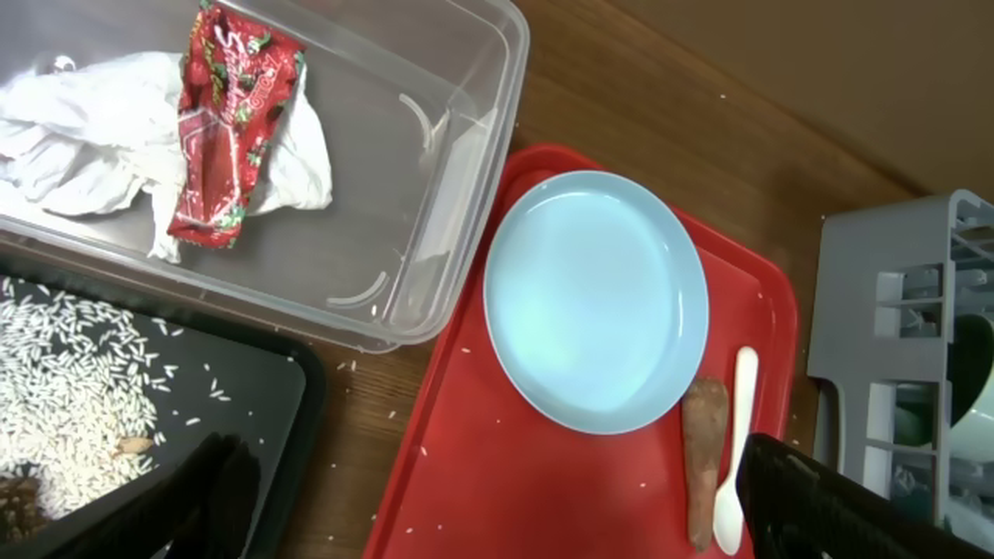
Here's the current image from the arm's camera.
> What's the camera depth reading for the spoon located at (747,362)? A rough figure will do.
41 centimeters
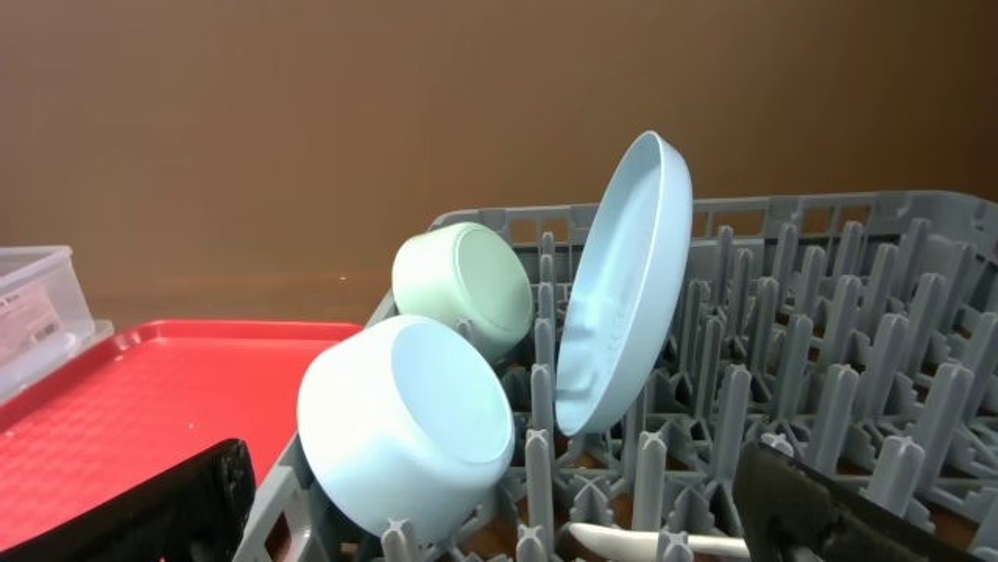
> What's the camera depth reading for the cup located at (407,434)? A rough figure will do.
22 centimeters
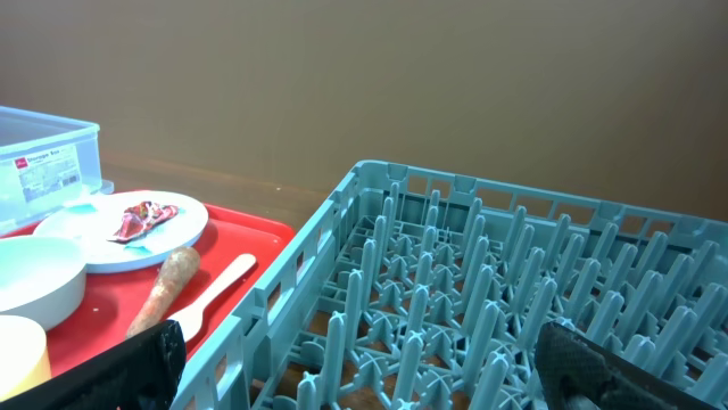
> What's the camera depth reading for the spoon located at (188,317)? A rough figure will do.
34 centimeters
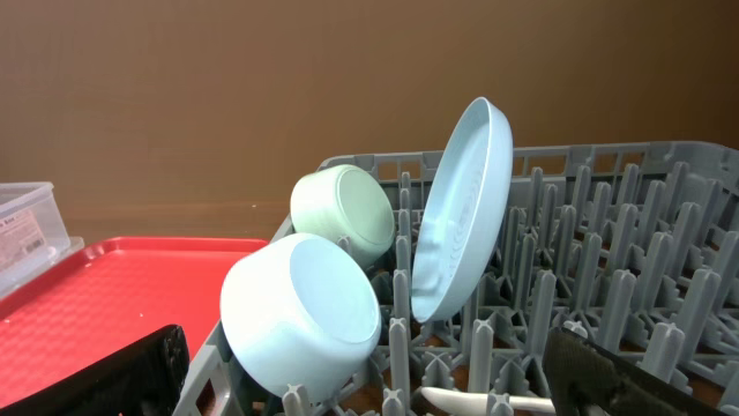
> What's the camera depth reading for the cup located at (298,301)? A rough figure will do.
23 centimeters
